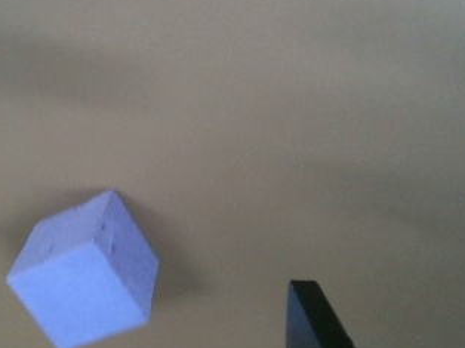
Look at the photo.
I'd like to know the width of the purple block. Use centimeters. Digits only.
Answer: 8.4
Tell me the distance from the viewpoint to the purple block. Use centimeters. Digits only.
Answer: 31.6
